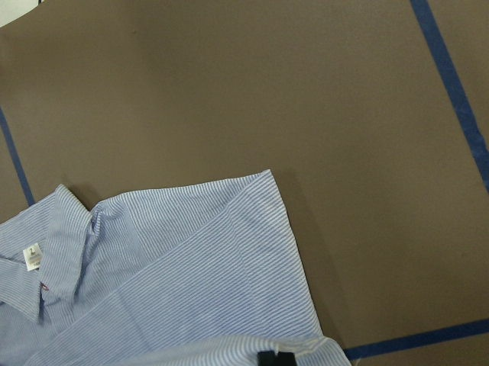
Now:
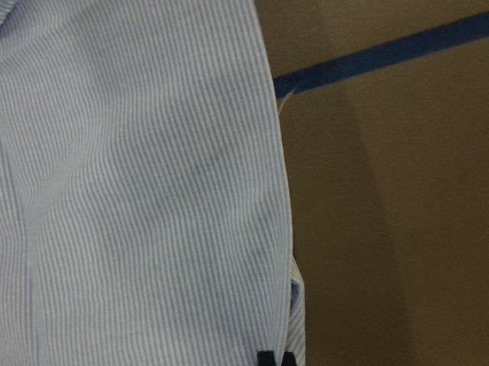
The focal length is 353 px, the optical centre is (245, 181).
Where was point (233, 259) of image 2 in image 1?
out of view
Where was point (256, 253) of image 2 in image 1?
out of view
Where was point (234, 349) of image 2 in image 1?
out of view
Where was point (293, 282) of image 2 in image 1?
out of view
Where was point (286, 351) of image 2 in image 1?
out of view
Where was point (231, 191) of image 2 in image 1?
out of view
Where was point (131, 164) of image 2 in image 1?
out of view
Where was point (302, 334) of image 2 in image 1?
out of view
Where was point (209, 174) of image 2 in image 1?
out of view
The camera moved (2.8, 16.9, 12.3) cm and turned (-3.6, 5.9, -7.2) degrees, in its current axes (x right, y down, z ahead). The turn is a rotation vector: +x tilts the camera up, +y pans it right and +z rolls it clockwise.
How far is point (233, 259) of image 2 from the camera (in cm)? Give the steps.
In image 1: out of view, so can't triangulate
Depth by eye ≈ 17.2 cm
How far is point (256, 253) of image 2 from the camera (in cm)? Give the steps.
In image 1: out of view, so can't triangulate
Depth by eye ≈ 16.8 cm
